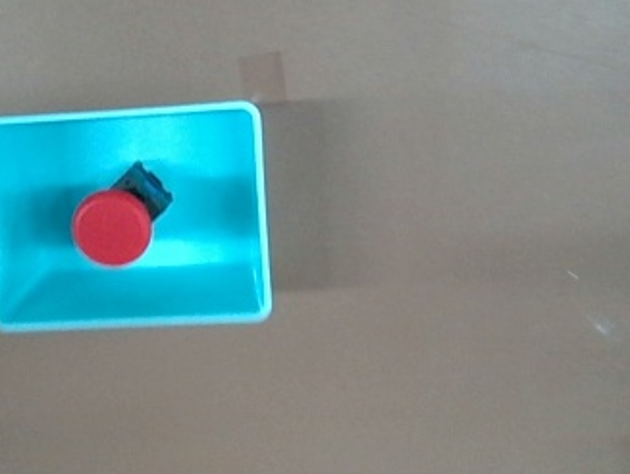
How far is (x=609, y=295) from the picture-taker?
46.3 cm

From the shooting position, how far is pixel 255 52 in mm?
412

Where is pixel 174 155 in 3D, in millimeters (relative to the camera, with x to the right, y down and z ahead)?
(-81, -47, 423)

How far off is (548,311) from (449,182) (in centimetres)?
10.0

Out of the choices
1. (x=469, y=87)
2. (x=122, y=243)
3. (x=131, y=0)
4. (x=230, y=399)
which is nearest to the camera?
(x=122, y=243)

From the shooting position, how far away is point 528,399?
0.477 metres

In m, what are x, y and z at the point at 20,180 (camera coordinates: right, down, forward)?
(-0.165, -0.032, 0.400)

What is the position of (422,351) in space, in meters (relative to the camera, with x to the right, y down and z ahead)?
(0.063, 0.069, 0.464)

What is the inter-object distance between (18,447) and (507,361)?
1.025 feet

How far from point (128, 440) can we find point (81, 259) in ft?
0.404

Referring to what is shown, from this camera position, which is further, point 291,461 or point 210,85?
point 291,461

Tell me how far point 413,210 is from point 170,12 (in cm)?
17.7

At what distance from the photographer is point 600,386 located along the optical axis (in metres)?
0.478

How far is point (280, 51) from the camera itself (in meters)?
0.413

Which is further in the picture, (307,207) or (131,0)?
(307,207)

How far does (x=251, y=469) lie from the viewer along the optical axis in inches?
18.80

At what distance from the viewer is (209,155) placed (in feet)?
1.392

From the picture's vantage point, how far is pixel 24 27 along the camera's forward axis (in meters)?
0.398

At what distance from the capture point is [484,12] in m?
0.416

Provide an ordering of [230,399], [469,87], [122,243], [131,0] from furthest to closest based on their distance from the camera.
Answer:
[230,399] > [469,87] > [131,0] > [122,243]

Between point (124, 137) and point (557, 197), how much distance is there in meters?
0.250

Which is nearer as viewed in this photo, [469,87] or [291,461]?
[469,87]

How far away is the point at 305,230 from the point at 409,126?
83mm
